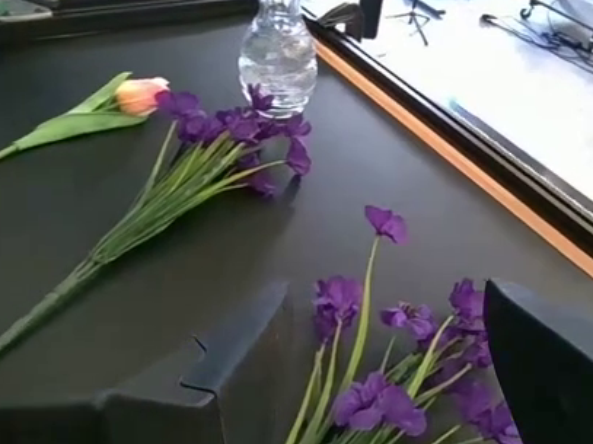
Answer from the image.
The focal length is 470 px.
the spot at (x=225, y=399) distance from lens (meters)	0.063
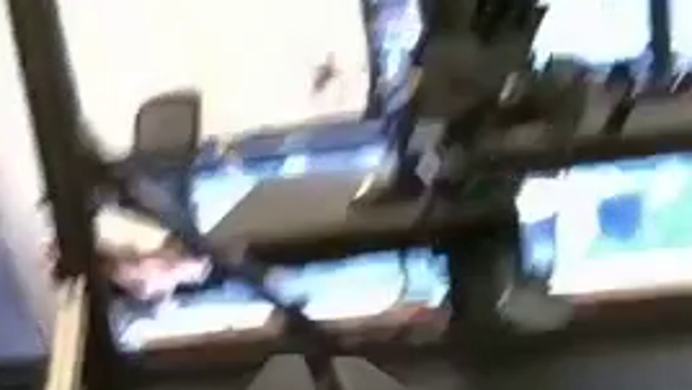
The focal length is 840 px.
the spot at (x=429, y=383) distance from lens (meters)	0.698
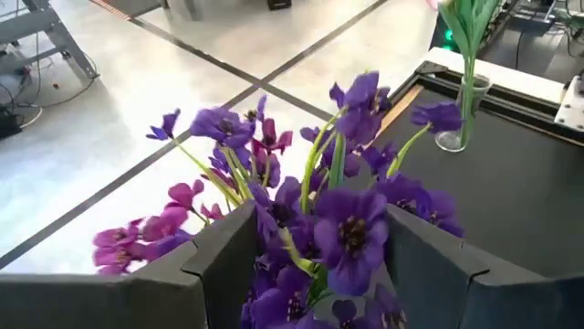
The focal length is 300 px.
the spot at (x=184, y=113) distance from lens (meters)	2.180
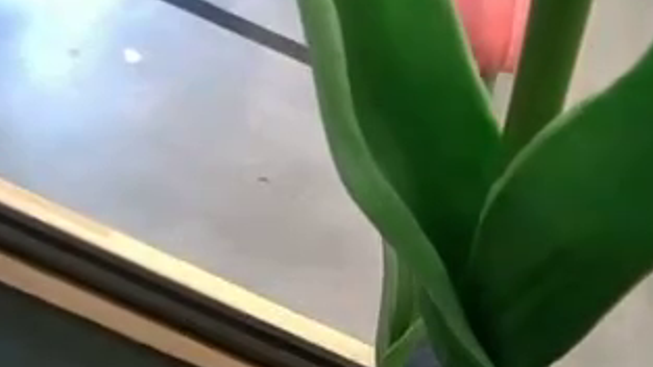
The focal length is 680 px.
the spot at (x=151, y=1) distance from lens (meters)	2.086
